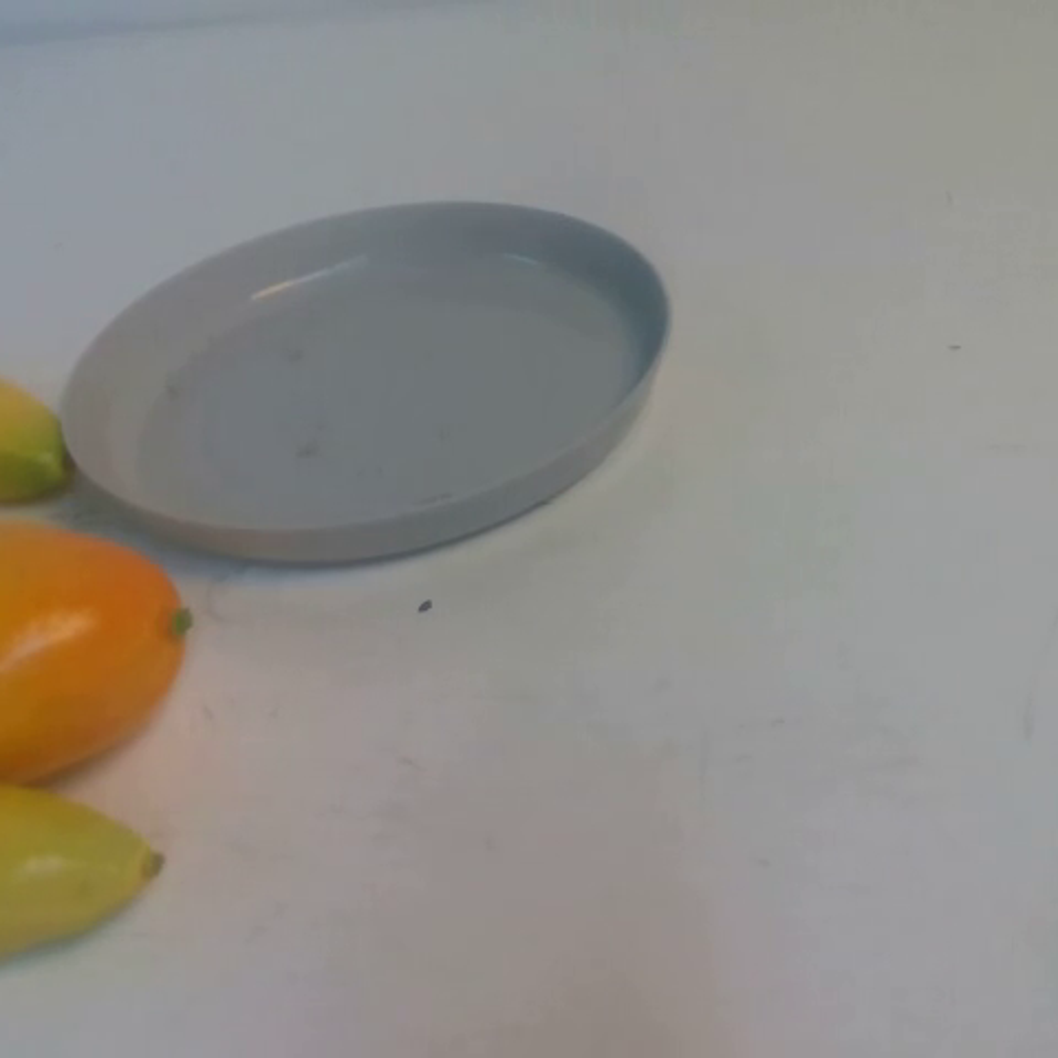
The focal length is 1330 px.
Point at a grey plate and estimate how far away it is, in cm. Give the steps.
Location: (373, 384)
Opposite edges: (69, 444), (666, 325)
Apparent size = sqrt((666 - 69)**2 + (444 - 325)**2) = 609 px
Actual size ~ 18.4 cm
Distance = focal length * actual size / apparent size = 1330 * 18.4 / 609 = 40.2 cm
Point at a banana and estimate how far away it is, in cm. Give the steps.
Location: (20, 457)
Opposite edges: (22, 391), (22, 499)
Apparent size = 499 - 391 = 108 px
Actual size ~ 3.4 cm
Distance = focal length * actual size / apparent size = 1330 * 3.4 / 108 = 41.9 cm
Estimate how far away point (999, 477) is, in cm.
37.2
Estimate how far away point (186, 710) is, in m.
0.332
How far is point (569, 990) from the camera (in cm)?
26.3
